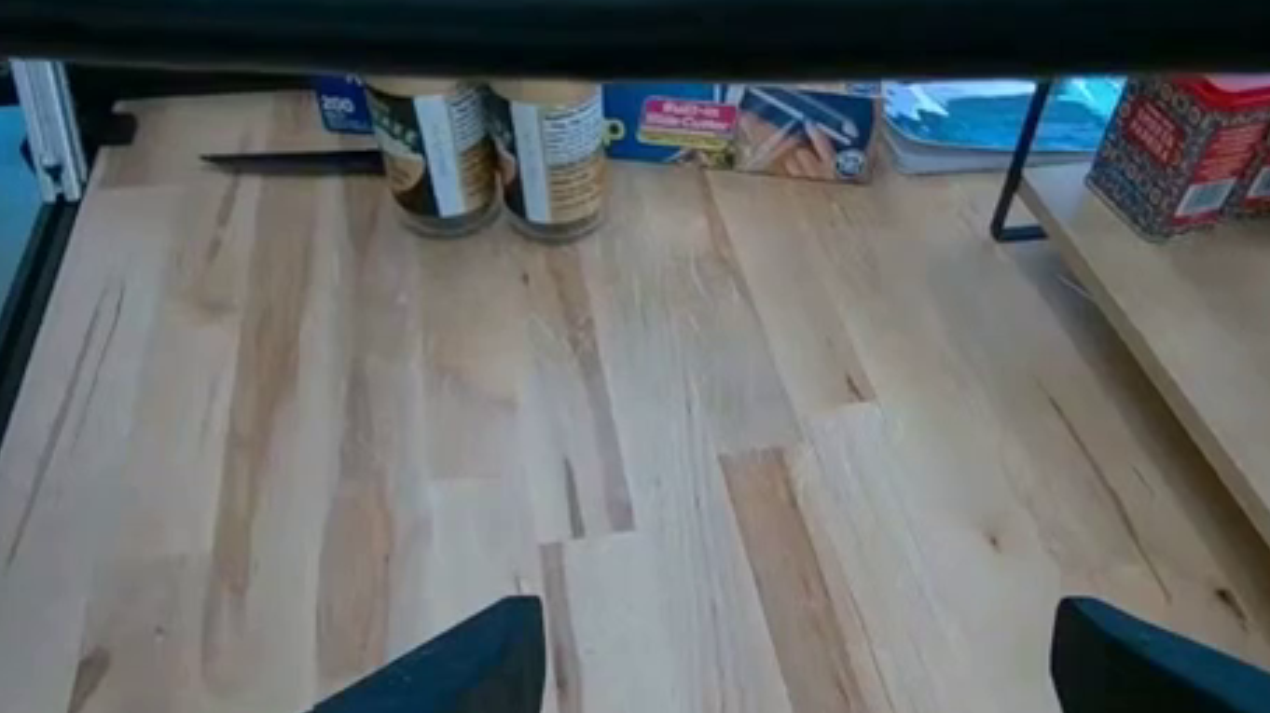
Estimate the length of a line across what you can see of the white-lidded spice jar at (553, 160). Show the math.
Actual size ≈ 5.5 cm
Edges: (499, 160), (602, 160)
Size in pixels = 602 − 499 = 103 px
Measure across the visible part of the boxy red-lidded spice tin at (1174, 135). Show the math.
Actual size ≈ 7.2 cm
Edges: (1119, 105), (1243, 174)
Size in pixels = √((1243 − 1119)² + (174 − 105)²) = 142 px
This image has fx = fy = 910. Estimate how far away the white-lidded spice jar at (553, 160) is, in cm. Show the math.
Distance from the camera = focal length × actual size / size in pixels = 910 × 5.5 / 103 = 48.6 cm
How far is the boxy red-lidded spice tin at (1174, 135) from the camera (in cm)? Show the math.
Distance from the camera = focal length × actual size / size in pixels = 910 × 7.2 / 142 = 46.1 cm
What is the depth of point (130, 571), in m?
0.37
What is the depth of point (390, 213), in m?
0.52
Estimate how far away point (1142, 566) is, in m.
0.40
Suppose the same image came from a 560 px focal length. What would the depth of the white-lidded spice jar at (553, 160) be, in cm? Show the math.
Distance from the camera = focal length × actual size / size in pixels = 560 × 5.5 / 103 = 29.9 cm
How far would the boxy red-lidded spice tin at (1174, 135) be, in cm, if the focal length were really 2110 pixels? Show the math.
Distance from the camera = focal length × actual size / size in pixels = 2110 × 7.2 / 142 = 107.0 cm
